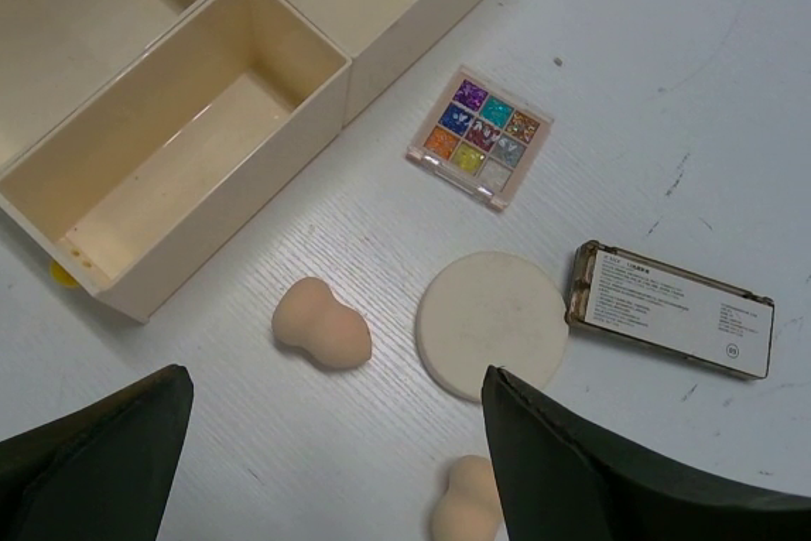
Along the approach axis only, how far from the fingertips to the multicolour square palette located at <479, 140>? Roughly is fine.
Answer: About 22 cm along the axis.
How much lateral travel brings the tool tip in line with the multicolour square palette located at <479, 140>? Roughly is fine.
Answer: Estimate: 8 cm right.
Check whether the pale wooden three-compartment tray located at <130, 112> sits less than 40 cm away from the jaw tips. True or false?
Answer: true
